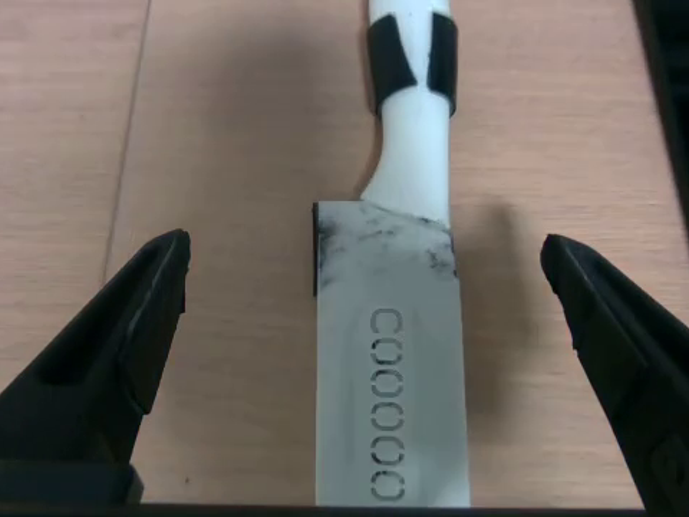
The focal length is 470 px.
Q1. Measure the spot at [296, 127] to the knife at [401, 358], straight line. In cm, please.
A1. About 9.9 cm, straight-line.

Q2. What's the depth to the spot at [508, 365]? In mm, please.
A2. Roughly 150 mm.

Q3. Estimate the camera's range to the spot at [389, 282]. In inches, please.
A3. It's roughly 5.6 in from the lens.

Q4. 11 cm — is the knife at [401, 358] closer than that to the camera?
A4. nope

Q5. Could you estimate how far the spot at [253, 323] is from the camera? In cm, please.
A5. The camera is 15.5 cm from the spot at [253, 323].

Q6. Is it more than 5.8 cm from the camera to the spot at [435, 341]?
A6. yep

